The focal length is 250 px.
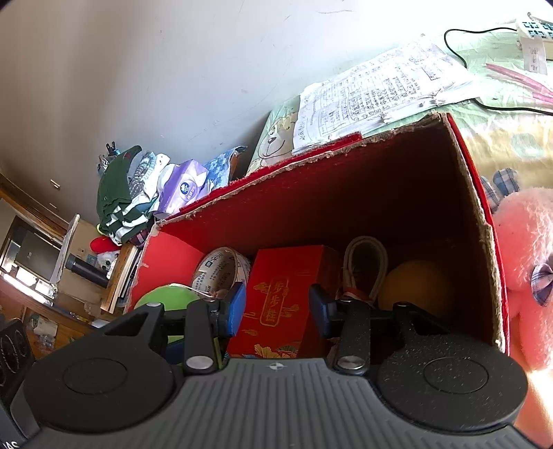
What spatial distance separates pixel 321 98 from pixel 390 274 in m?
0.38

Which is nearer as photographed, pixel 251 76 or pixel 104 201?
pixel 251 76

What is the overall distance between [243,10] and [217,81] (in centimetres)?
20.0

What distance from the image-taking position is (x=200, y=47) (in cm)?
46.4

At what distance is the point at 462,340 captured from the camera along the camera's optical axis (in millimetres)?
55

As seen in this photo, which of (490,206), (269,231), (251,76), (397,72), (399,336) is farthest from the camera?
(251,76)

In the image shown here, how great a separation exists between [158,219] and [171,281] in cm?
45.3

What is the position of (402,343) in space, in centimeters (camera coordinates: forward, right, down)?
(6.3, 3.6, 3.5)

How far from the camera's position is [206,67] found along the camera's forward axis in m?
0.51

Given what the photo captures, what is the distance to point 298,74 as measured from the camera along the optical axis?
49.4 cm

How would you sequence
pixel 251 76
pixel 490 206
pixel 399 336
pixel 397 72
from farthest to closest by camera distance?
pixel 251 76
pixel 397 72
pixel 490 206
pixel 399 336

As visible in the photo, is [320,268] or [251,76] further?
[251,76]

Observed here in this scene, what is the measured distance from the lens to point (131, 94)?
601mm

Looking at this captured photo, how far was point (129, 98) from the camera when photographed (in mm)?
614

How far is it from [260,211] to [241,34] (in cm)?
44.9

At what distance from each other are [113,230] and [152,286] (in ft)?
1.78

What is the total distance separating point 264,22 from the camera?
0.40m

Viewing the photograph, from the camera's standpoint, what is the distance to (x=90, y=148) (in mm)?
843

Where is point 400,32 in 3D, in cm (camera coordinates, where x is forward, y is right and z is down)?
(34.9, 23.3, -36.9)

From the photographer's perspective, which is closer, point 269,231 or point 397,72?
point 269,231

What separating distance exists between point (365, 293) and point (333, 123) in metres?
0.26

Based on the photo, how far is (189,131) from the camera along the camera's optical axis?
2.322 ft

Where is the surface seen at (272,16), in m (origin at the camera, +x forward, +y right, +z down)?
(0.384, -0.013, -0.408)
